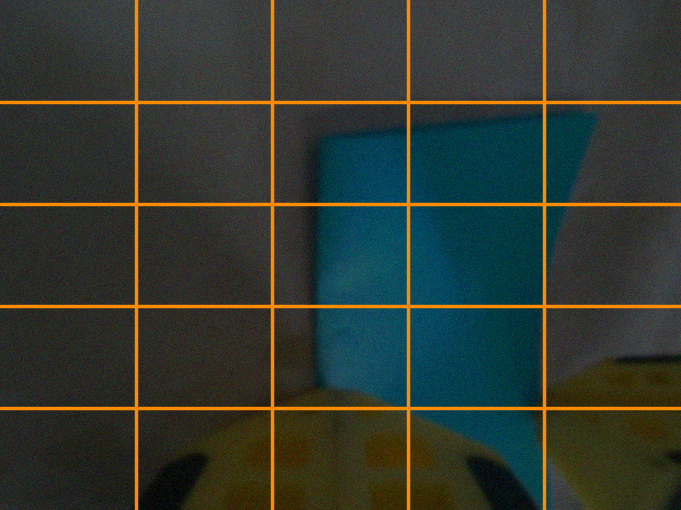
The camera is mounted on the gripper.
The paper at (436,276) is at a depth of 10.3 cm.
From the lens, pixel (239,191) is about 6.6 cm away.
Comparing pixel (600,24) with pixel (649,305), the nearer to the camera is pixel (600,24).
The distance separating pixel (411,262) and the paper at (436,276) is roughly 1.1 cm.
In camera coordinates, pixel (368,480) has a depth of 5.8 cm.
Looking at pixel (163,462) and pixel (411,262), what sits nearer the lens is pixel (163,462).
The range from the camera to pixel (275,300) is 7.7 cm.
